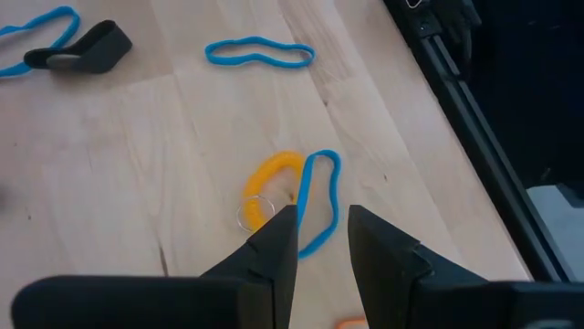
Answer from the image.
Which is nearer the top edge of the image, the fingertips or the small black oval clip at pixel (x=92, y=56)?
The small black oval clip at pixel (x=92, y=56)
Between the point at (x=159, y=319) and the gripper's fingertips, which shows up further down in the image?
The point at (x=159, y=319)
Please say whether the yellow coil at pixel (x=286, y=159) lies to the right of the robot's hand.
Nope
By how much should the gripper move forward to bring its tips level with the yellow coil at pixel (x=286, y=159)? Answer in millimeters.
95 mm
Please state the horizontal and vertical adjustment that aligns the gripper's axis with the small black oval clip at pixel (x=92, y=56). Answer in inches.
5.5 in left; 2.3 in up
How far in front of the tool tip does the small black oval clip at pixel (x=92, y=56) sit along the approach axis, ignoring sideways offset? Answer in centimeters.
10.2 cm
